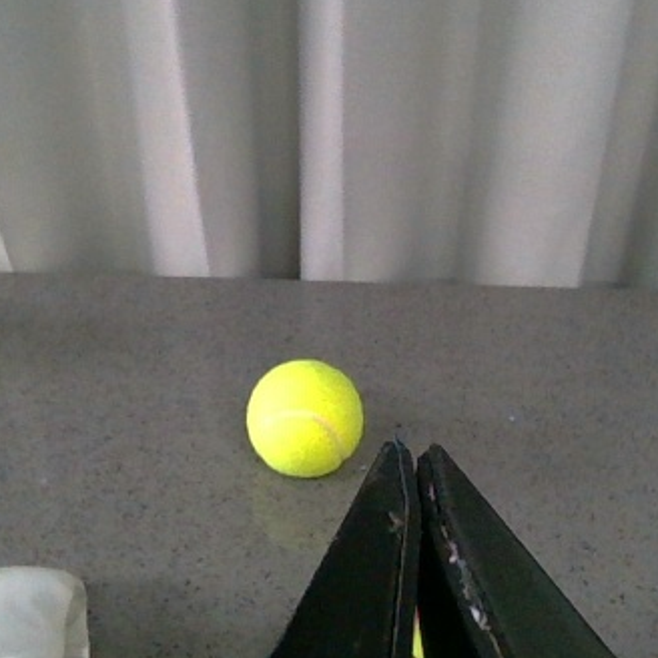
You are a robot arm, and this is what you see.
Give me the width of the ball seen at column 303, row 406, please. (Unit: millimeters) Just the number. 66
